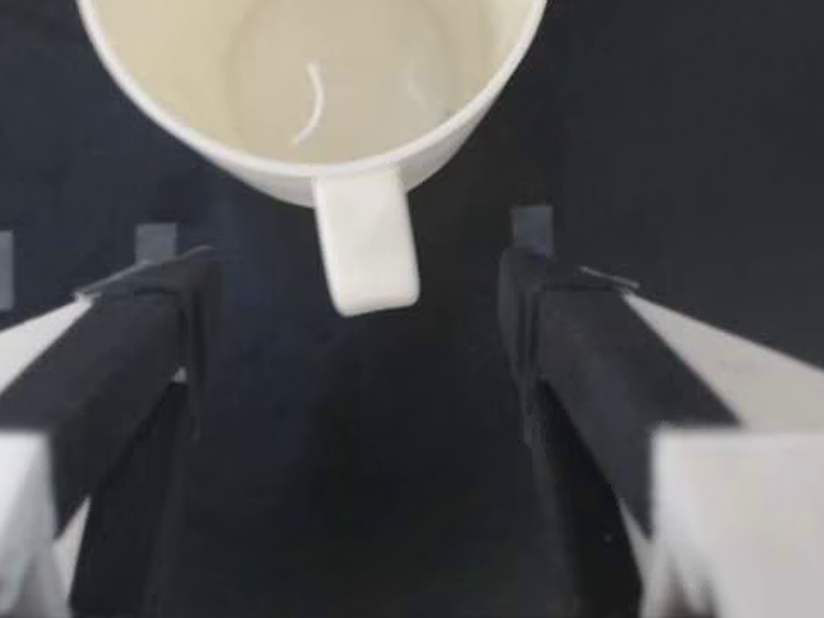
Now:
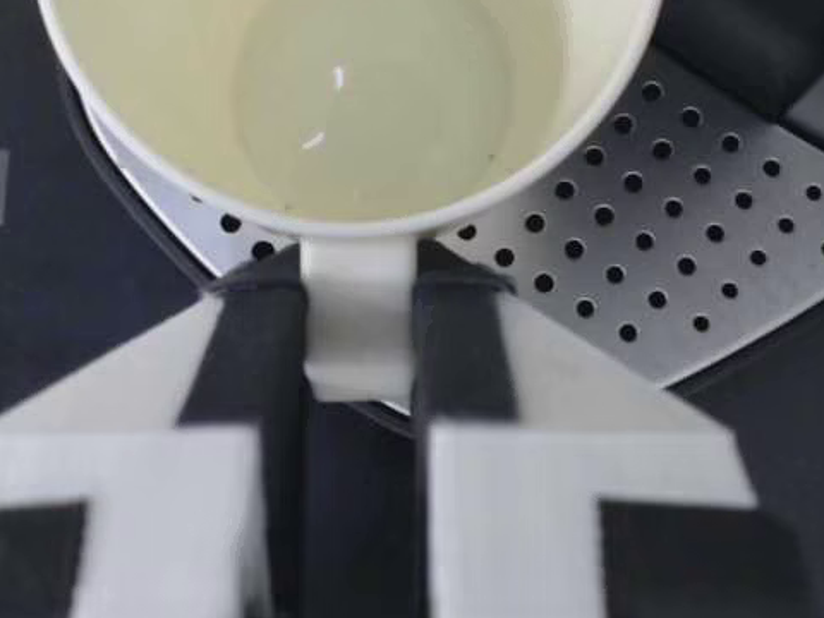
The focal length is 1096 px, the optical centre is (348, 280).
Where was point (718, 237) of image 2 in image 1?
out of view
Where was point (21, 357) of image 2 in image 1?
out of view
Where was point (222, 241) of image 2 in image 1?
out of view
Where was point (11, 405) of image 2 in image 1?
out of view
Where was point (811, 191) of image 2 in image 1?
out of view
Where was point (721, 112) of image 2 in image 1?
out of view
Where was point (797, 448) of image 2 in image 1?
out of view
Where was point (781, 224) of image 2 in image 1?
out of view
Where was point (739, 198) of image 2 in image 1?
out of view
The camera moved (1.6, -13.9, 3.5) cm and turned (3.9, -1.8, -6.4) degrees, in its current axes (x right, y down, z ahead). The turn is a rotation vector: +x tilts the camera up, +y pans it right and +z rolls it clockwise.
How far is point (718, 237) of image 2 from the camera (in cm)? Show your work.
In image 1: out of view, so can't triangulate
Depth by eye ≈ 21.5 cm
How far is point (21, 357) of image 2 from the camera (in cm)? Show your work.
In image 1: out of view, so can't triangulate
Depth by eye ≈ 25.1 cm
